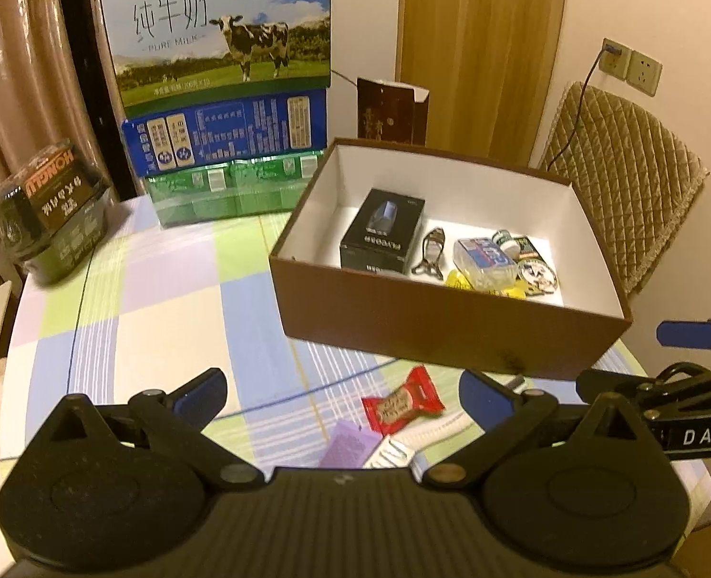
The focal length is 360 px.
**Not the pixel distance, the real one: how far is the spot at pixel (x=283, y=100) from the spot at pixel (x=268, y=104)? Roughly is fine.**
~2cm

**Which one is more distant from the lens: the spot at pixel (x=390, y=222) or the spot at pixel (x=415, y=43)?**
the spot at pixel (x=415, y=43)

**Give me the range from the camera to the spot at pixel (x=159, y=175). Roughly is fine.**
~43cm

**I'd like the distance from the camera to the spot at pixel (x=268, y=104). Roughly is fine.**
~39cm

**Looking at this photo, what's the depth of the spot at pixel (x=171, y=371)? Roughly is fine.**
~34cm

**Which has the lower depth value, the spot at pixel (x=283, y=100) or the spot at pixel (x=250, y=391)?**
the spot at pixel (x=250, y=391)

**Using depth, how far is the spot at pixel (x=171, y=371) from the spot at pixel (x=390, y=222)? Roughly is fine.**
~31cm

